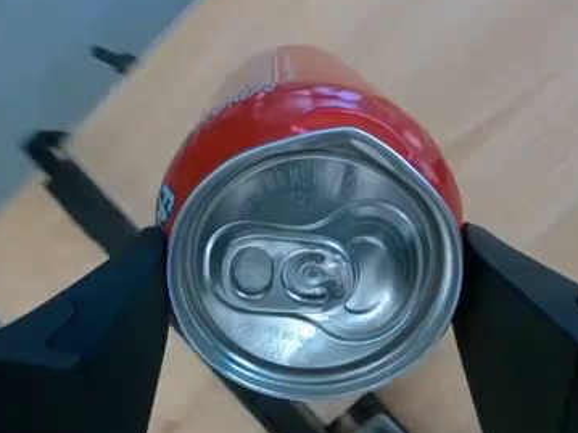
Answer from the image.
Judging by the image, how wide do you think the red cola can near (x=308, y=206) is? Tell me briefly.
5.8 centimetres, roughly.
